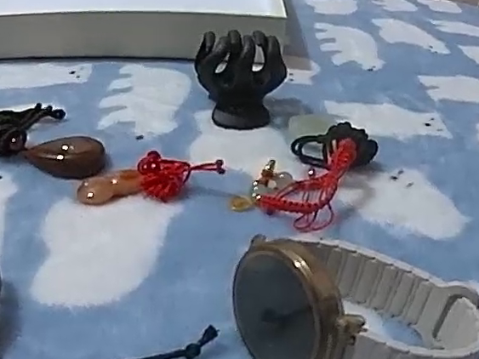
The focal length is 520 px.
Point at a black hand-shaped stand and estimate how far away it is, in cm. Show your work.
Position in the image: (240, 68)
Opposite edges: (241, 34), (241, 129)
Size in pixels = 129 − 34 = 95 px
True size ≈ 5.2 cm
Distance from the camera = focal length × true size / size in pixels = 520 × 5.2 / 95 = 28.5 cm
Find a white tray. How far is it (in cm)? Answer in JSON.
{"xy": [116, 14], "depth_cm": 31.6}
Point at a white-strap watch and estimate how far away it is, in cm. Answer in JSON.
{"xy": [292, 287], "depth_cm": 14.4}
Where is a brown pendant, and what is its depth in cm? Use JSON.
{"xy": [74, 156], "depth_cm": 22.7}
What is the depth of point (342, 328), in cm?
13.8
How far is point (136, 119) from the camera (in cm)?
27.2
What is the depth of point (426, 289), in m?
0.170
